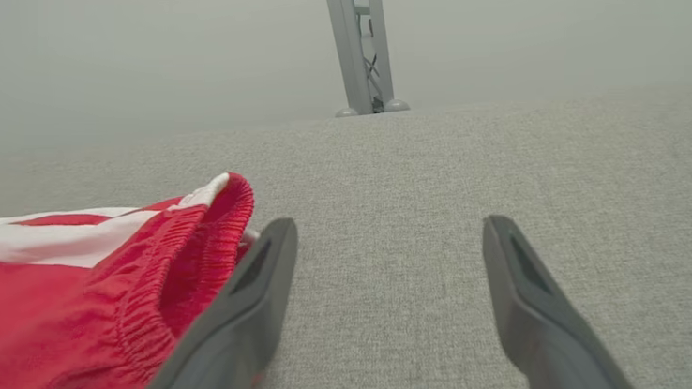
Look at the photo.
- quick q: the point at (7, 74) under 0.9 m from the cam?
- yes
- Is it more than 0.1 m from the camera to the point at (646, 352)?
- yes
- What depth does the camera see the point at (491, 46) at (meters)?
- about 0.631 m
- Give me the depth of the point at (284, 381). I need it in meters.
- about 0.193 m
